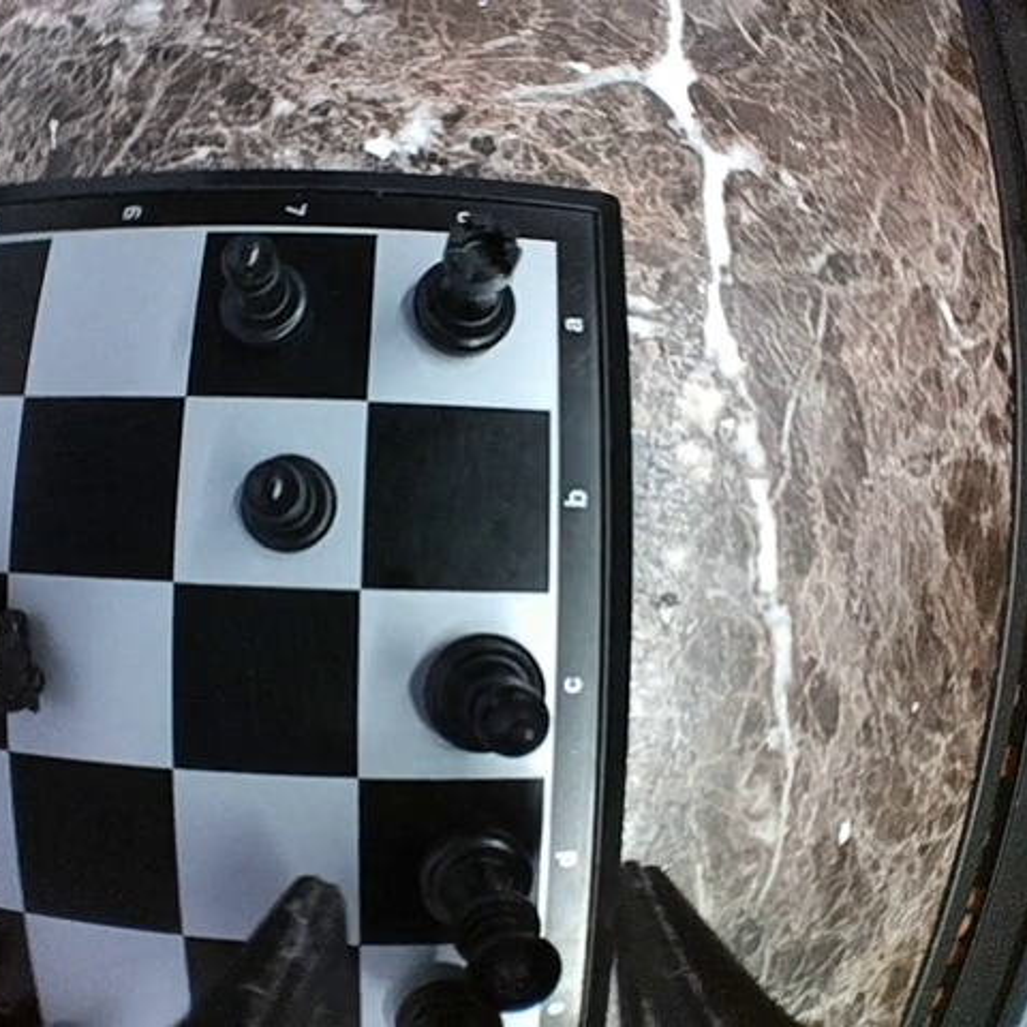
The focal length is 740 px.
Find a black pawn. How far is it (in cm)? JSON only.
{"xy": [484, 683], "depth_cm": 11.1}
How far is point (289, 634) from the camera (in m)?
0.117
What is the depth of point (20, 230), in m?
0.117
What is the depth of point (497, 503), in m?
0.123
